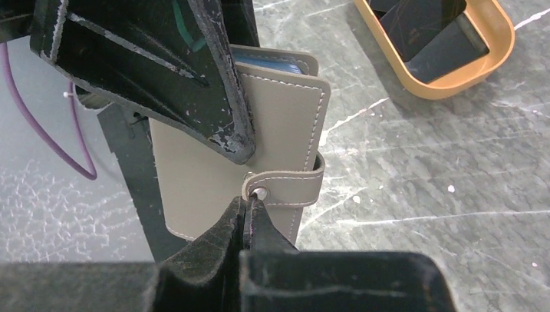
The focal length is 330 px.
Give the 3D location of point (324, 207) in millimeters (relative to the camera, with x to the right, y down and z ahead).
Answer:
(55, 57, 375)

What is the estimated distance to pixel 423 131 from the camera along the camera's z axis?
36.3 centimetres

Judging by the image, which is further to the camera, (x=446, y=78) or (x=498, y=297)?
(x=446, y=78)

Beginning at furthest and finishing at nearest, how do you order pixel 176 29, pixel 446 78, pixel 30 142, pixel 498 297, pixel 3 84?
pixel 3 84 > pixel 30 142 > pixel 446 78 > pixel 498 297 > pixel 176 29

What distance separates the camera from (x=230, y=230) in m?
0.102

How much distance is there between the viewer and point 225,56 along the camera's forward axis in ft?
0.383

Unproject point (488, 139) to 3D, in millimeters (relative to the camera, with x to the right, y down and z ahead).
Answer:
(217, -17, 346)

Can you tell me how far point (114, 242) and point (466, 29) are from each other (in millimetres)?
492

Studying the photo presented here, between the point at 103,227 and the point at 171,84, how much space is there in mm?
389

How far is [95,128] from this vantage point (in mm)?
468

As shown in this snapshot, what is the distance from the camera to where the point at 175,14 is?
0.112 m

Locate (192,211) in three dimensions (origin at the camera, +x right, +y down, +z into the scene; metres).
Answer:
(-0.045, 0.030, 0.177)

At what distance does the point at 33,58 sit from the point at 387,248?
594mm

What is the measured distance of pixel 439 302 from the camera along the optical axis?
3.2 centimetres

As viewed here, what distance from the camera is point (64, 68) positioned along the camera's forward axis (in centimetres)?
11.6

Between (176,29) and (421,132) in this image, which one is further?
(421,132)

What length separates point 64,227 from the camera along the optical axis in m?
0.457

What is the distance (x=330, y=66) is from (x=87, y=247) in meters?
0.399

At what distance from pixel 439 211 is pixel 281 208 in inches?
9.98

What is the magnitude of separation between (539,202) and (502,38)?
0.534 ft

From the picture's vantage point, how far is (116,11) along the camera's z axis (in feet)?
0.373

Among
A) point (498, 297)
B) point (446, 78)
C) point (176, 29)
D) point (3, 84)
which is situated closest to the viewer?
point (176, 29)

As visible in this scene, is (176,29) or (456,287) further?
(456,287)
